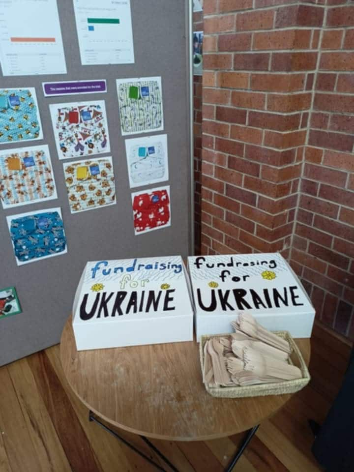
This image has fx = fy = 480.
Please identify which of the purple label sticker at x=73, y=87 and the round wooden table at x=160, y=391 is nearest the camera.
the round wooden table
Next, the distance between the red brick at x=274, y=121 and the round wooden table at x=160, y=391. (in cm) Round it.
roughly 109 centimeters
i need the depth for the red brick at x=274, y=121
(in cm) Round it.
roughly 183 centimeters
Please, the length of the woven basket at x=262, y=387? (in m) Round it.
roughly 0.27 meters
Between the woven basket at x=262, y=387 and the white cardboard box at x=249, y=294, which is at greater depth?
the white cardboard box
